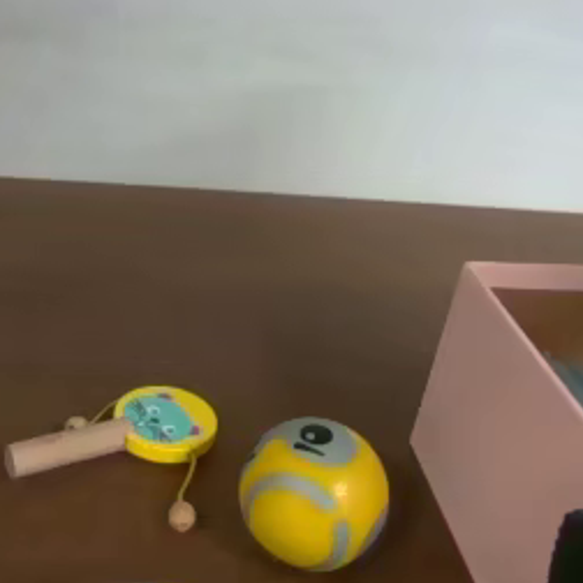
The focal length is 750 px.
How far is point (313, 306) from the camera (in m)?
0.477
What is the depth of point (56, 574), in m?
0.290
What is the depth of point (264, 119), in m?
0.596
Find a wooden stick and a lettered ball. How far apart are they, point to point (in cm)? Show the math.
Wooden stick: at (42, 452), depth: about 32.5 cm
Lettered ball: at (315, 484), depth: about 27.3 cm
Offset in the image plane: about 11.0 cm
Depth offset = 32.5 - 27.3 = 5.2 cm
Straight-line distance = sqrt(offset in the image plane^2 + depth offset^2) = sqrt(11.0^2 + 5.2^2) = 12.2 cm
